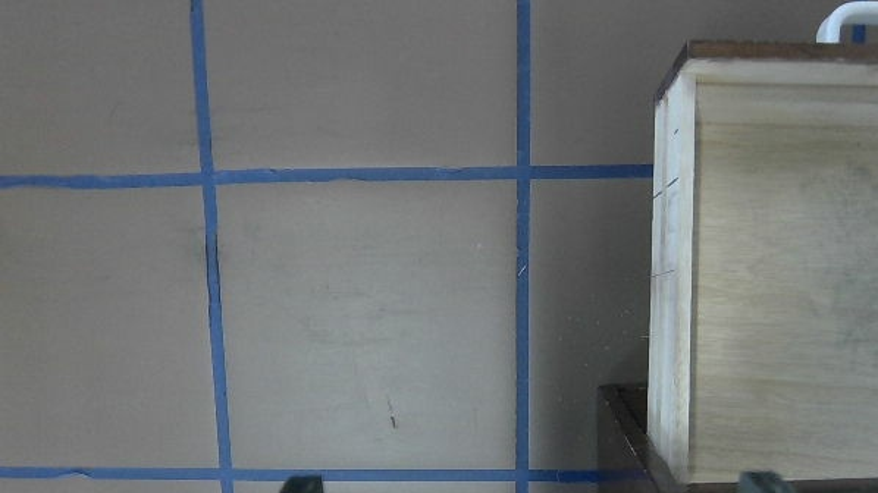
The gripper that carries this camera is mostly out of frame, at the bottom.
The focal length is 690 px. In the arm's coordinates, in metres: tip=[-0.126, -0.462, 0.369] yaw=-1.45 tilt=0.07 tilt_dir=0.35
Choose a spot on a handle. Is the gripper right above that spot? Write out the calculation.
Handle: pixel (856, 12)
Where the gripper would land: (516, 302)
Gap right in the picture ≈ 0.182 m
Gap up in the picture ≈ 0.169 m
Picture right, in the arm's axes = (cos(yaw), sin(yaw)) = (cos(-1.45), sin(-1.45)) = (0.121, -0.993)
Picture up, in the arm's axes = (-sin(yaw), cos(yaw)) = (0.993, 0.121)
Move = gap right × picture right + gap up × picture up = 0.182 × (0.121, -0.993) + 0.169 × (0.993, 0.121) = (0.190, -0.160) m
Goal = tip + move = (-0.126, -0.462) + (0.190, -0.160) = (0.064, -0.622) m
Distance to move = √(0.190² + (-0.160)²) = 0.248 m
Lined up (within 0.02 m)? 0.248 ≥ 0.02, so no
